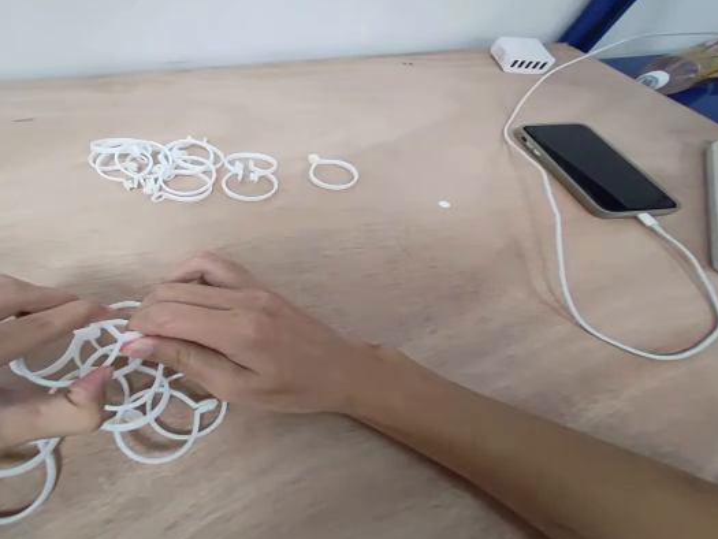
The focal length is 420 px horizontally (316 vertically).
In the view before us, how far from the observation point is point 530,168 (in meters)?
0.44

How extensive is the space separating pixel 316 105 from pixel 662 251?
1.107 feet

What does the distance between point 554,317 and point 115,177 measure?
0.35m

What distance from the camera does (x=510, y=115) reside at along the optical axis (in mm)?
489

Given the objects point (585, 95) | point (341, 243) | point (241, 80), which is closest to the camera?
point (341, 243)

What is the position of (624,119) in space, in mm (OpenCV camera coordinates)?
(277, -220, 526)

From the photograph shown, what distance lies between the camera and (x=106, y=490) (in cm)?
20.4

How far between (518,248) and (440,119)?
0.20 m

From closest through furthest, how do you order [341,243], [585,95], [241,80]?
1. [341,243]
2. [241,80]
3. [585,95]

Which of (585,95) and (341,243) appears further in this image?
(585,95)

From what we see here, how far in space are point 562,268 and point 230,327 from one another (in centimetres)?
25.4

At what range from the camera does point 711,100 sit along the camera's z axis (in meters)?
0.75

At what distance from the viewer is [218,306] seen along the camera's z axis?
0.20 metres

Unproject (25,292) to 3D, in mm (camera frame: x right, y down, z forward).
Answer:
(-146, 16, 160)

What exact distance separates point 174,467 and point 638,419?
26.3cm

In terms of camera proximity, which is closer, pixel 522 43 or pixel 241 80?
pixel 241 80

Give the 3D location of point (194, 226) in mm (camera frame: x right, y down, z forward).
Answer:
(-126, -42, 303)

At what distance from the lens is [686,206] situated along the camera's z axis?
445mm

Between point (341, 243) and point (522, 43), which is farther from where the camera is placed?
point (522, 43)

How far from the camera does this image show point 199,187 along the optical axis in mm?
321

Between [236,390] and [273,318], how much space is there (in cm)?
4.8

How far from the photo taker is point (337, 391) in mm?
222

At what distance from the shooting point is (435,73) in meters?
0.51
